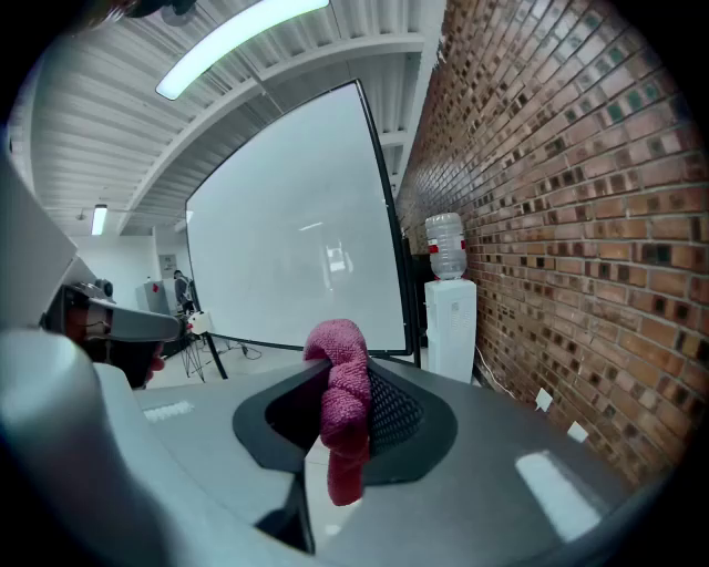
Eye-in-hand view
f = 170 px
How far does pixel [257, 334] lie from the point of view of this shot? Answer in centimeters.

About 69.4 cm.

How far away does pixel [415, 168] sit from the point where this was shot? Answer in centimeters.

About 182.7 cm.

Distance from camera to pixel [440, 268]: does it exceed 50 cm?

Yes.

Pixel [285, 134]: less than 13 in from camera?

No.

